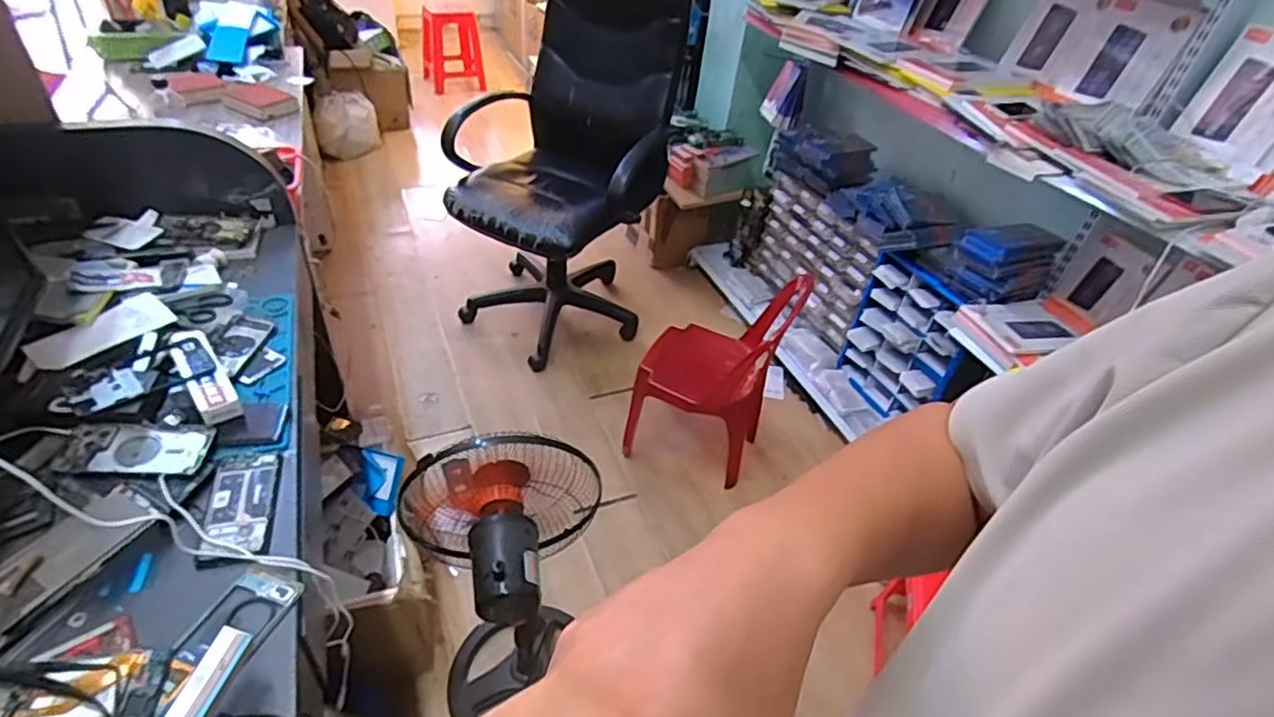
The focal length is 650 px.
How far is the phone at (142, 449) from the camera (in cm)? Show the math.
Edge pixels: (64, 449), (208, 453)
Real size parallel to the image plane ≈ 18.1 cm
Size in pixels = √((208 - 64)² + (453 - 449)²) = 144 px
Depth = focal length × real size / size in pixels = 650 × 18.1 / 144 = 81.7 cm
